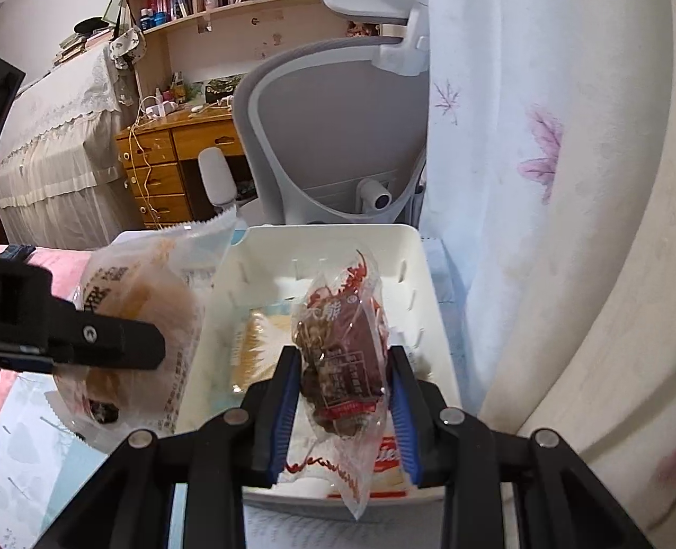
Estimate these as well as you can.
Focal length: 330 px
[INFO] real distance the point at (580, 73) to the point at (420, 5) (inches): 14.1
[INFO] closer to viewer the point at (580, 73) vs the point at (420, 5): point at (580, 73)
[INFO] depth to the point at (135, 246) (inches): 5.5
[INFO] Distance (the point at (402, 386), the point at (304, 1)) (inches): 61.5
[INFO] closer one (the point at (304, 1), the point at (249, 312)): point at (249, 312)
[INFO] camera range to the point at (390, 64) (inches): 15.6
